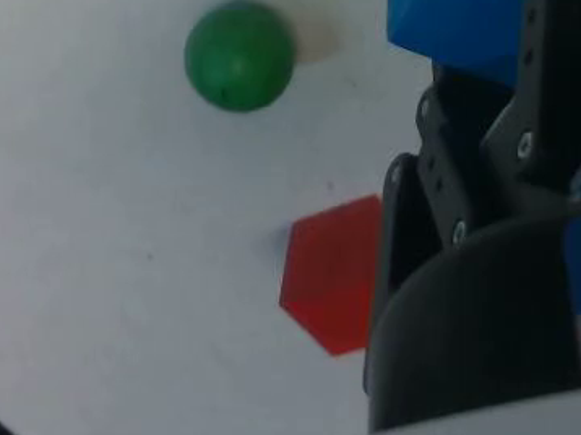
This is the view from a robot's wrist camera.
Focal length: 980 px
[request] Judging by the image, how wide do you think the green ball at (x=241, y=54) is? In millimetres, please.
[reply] I'd estimate 41 mm.
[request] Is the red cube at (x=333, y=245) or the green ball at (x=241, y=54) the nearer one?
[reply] Going with the green ball.
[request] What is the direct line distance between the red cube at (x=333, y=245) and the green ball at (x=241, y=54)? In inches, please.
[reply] Roughly 5 in.
